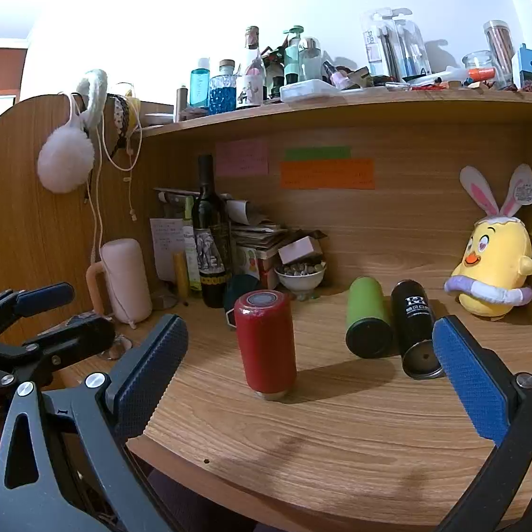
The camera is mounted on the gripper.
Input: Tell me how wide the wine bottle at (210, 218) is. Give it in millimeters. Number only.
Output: 67
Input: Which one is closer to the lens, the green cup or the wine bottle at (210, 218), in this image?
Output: green cup
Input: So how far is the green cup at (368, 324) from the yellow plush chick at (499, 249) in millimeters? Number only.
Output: 249
